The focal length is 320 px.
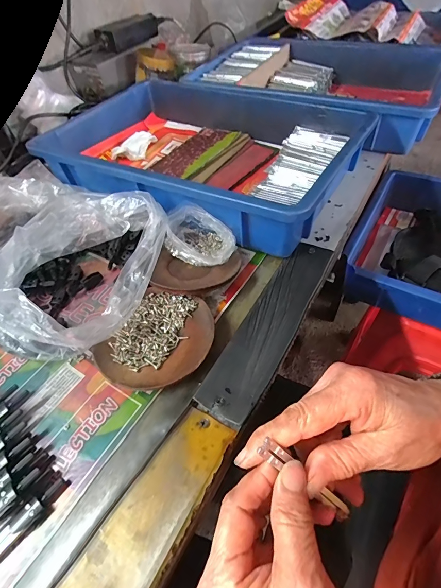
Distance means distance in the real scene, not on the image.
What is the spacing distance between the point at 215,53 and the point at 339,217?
772 mm

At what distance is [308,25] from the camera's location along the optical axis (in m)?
0.726

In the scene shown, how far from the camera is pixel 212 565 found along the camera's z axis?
16.4 centimetres

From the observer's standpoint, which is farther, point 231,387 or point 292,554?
point 231,387

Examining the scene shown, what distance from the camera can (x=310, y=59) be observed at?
2.364ft

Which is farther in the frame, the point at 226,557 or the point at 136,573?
the point at 136,573

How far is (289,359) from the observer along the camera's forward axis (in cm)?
100.6

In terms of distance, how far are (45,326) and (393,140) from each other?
1.803ft

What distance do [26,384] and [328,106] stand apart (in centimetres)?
53.9

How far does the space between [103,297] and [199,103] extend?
1.406 feet

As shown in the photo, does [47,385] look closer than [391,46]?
Yes

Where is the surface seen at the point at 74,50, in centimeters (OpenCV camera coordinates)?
(-28.4, -47.6, 63.2)

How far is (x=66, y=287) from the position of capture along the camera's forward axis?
0.375 meters

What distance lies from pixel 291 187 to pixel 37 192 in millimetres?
345

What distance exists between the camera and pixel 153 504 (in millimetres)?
235

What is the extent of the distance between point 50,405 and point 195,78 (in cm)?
62.2

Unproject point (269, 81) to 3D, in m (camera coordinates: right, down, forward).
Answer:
(0.101, -0.437, 0.664)

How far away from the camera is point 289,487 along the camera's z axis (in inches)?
7.18

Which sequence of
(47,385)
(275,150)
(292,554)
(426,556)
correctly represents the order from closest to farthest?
(292,554)
(426,556)
(47,385)
(275,150)

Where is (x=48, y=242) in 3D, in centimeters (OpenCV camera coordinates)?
(-19.8, -5.9, 37.2)

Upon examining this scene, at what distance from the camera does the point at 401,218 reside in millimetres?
618

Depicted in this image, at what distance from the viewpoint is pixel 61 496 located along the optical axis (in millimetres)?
244

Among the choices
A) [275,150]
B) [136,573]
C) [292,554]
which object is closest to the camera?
[292,554]
